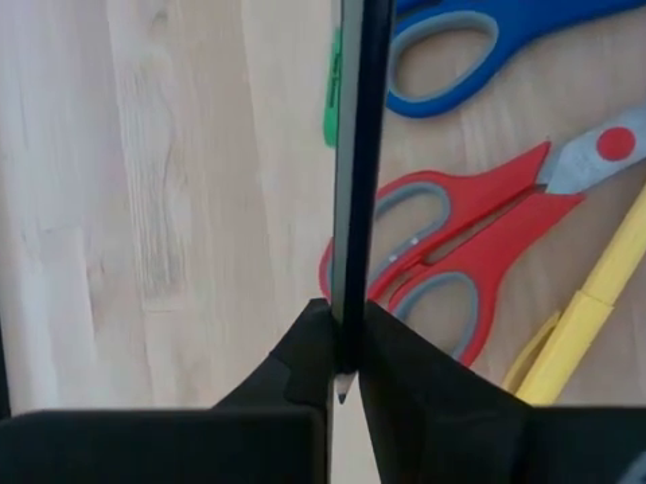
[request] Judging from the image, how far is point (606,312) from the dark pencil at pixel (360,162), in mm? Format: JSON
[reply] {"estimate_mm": 117}
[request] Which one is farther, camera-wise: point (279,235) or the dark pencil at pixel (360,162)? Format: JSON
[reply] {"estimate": "point (279,235)"}
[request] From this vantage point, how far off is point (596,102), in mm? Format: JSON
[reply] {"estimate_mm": 149}
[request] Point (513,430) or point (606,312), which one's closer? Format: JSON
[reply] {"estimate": "point (513,430)"}
